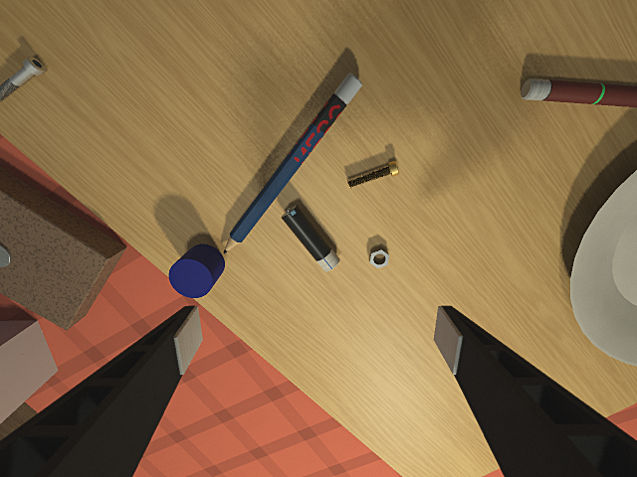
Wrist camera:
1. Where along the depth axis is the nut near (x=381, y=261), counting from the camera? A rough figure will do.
23 centimetres
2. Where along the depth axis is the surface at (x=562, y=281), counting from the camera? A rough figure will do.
23 centimetres
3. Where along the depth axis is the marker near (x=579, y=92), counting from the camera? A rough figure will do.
18 centimetres
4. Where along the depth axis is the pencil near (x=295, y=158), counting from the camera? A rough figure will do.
20 centimetres
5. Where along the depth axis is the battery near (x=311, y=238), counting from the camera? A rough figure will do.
21 centimetres
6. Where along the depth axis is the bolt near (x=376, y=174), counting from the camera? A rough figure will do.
20 centimetres
